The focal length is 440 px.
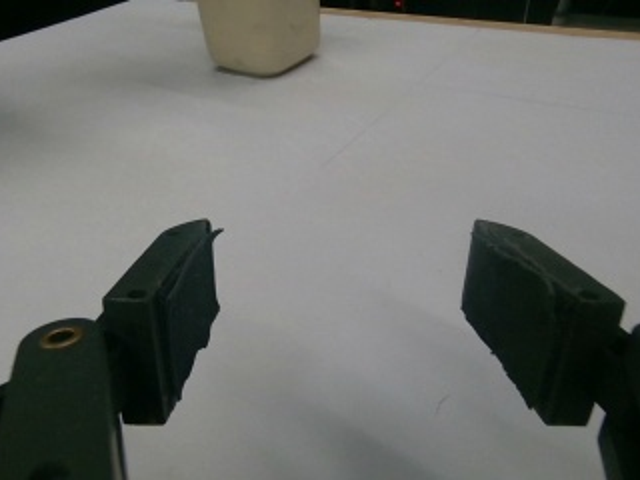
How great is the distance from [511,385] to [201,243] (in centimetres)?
10.8

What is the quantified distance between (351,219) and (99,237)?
0.12 m

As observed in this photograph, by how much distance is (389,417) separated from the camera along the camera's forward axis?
0.13 meters

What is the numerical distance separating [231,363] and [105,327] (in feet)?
0.28

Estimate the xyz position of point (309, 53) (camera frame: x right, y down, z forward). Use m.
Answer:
(-0.010, -0.159, 0.369)

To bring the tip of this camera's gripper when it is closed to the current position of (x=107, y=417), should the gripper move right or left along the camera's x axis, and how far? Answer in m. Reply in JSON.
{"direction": "left", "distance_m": 0.031}

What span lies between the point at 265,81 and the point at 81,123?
14.3 centimetres

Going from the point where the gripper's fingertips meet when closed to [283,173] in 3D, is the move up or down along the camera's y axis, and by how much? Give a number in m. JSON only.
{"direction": "up", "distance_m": 0.046}

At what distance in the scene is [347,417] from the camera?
13.3cm

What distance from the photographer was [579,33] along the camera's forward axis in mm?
394

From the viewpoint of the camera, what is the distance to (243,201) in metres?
0.22

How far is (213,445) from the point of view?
128 mm

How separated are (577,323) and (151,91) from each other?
0.35 meters

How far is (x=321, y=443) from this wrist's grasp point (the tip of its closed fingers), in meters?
0.05

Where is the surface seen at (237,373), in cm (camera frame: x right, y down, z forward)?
(-2.8, 4.5, 14.6)

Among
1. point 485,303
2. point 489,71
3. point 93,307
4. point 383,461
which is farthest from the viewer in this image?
point 489,71

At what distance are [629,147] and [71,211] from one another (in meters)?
0.30

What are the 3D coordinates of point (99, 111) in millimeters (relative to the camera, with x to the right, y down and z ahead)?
(-169, -98, 324)

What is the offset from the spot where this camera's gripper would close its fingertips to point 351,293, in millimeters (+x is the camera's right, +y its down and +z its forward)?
(7, 12, 59)

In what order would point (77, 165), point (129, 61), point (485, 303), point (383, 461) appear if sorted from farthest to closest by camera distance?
point (129, 61) → point (77, 165) → point (383, 461) → point (485, 303)

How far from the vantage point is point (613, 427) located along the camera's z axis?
0.07 metres

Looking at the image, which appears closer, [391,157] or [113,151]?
[391,157]

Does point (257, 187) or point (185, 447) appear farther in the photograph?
point (257, 187)

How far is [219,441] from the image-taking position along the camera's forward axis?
0.423 ft

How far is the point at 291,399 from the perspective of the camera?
0.14 metres

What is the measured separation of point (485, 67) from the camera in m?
0.34
